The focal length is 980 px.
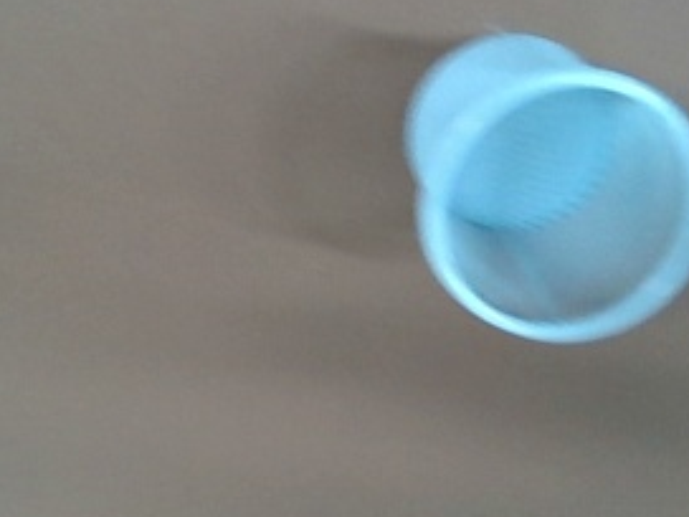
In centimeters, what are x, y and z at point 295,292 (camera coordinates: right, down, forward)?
(-2.1, 1.4, 42.0)

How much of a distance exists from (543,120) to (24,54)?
207mm

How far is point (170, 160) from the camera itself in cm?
39.9

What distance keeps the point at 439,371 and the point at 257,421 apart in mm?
85

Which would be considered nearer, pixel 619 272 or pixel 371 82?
pixel 619 272

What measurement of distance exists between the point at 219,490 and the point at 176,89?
18.7cm

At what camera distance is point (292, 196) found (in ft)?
1.33

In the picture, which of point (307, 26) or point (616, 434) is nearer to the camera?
point (307, 26)

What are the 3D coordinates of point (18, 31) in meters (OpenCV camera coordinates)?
(-0.128, -0.089, 0.379)

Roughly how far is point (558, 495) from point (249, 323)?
0.17m

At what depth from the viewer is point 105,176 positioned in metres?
0.40

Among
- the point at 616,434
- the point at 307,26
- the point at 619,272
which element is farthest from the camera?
the point at 616,434

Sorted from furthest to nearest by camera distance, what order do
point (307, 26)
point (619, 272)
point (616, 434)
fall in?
point (616, 434) → point (307, 26) → point (619, 272)

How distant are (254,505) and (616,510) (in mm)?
169

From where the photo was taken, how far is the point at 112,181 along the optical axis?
0.40m

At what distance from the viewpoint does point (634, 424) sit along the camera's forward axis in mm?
446

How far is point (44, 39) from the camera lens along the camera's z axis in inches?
14.98

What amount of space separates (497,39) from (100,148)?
165 millimetres

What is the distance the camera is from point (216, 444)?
1.466ft

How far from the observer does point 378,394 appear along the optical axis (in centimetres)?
43.9

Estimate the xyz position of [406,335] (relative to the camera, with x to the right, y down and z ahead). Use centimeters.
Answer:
(2.7, 3.3, 42.9)

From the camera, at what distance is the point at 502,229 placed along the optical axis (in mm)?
406
